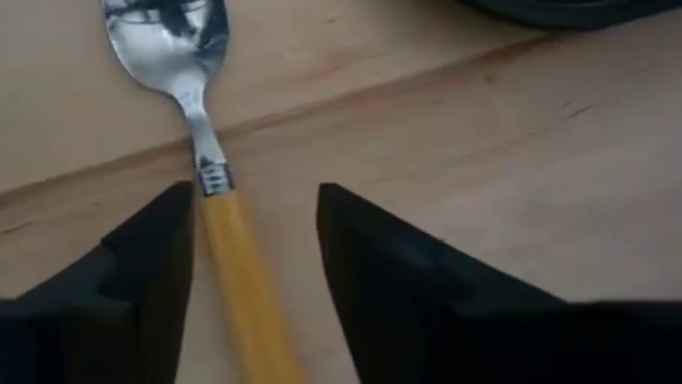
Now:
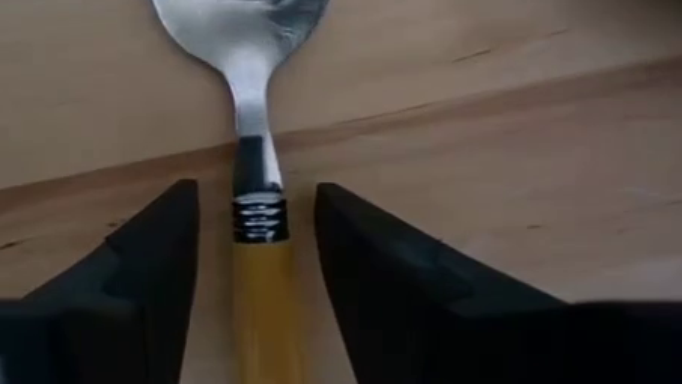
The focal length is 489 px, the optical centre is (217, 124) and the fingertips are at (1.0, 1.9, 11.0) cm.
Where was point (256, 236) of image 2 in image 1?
[214, 190]
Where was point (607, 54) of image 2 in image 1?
[410, 66]
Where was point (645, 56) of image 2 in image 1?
[433, 65]
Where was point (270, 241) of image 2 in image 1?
[223, 192]
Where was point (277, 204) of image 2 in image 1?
[224, 171]
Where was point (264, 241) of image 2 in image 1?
[219, 193]
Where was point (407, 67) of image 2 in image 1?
[286, 81]
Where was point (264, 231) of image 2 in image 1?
[217, 186]
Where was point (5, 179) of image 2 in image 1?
[25, 179]
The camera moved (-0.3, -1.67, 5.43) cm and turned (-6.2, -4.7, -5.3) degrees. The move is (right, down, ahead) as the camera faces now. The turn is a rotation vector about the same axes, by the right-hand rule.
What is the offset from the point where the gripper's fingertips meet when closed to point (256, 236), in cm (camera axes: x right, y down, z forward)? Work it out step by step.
Same point in image 1: (214, 190)
Lens distortion: small
With the camera's turn undone = (214, 190) rotated by (6.2, 4.7, 5.3) degrees = (250, 138)
Disparity in y = 138 - 236 = -98 px
Pixels from centre = 138 - 124 = 14 px
Depth = (focal length × move down - pixels from centre × move ahead) / disparity = (489 × (-1.67) - 14 × 5.43) / (-98) = (-816.63 - 76.02) / (-98) = -892.65 / (-98) = 9.1 cm
Right of the camera = (x - centre x) × depth / focal length = (256 - 217) × 9.1 / 489 = 0.7 cm
Down from the camera = (y - centre y) × depth / focal length = (236 - 124) × 9.1 / 489 = 2.1 cm
Offset = (right, down, depth) - fingertips = (0.7, 2.1, 9.1) - (1.0, 1.9, 11.0) = (-0.3, 0.2, -1.9) cm
Would closing now pinch that exact spot? yes
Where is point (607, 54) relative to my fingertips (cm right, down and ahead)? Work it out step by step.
Same point in image 1: (410, 66)
Lens distortion: small
With the camera's turn undone = (410, 66) rotated by (6.2, 4.7, 5.3) degrees = (469, 29)
Disparity in x = 469 - 607 = -138 px
Pixels from centre = 469 - 217 = 252 px
Depth = (focal length × move right - pixels from centre × move ahead) / disparity = (489 × (-0.3) - 252 × 5.43) / (-138) = (-146.7 - 1368.36) / (-138) = -1515.06 / (-138) = 11.0 cm
Right of the camera = (x - centre x) × depth / focal length = (607 - 217) × 11.0 / 489 = 8.8 cm
Down from the camera = (y - centre y) × depth / focal length = (54 - 124) × 11.0 / 489 = -1.6 cm
Offset = (right, down, depth) - fingertips = (8.8, -1.6, 11.0) - (1.0, 1.9, 11.0) = (7.8, -3.5, 0.0) cm
Would closing now pinch that exact spot? no
